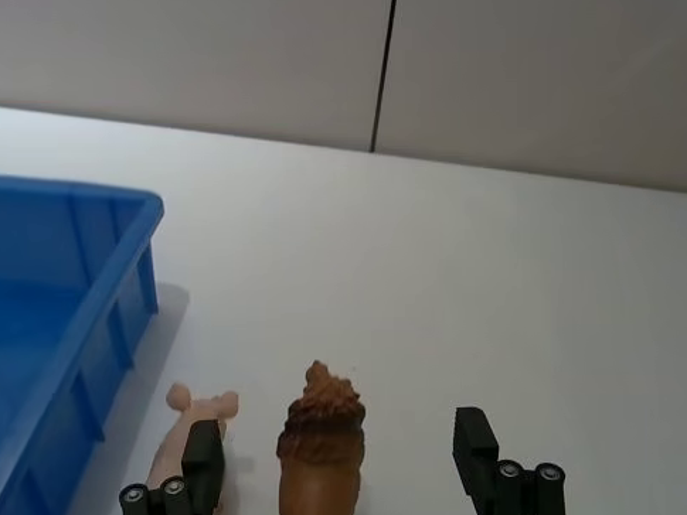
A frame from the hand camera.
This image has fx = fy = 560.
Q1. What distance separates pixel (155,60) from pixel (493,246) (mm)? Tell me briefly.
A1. About 354 millimetres, straight-line.

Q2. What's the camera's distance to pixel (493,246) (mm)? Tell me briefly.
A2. Around 439 millimetres.

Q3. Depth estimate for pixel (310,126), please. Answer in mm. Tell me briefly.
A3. Estimated at 551 millimetres.

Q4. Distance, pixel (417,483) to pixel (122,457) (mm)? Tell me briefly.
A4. 141 millimetres or so.

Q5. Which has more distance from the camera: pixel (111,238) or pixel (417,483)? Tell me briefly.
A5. Probably pixel (111,238).

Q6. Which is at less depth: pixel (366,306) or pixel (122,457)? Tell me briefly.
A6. Pixel (122,457).

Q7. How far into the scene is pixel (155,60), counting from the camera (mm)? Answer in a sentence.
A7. It's about 525 millimetres away.

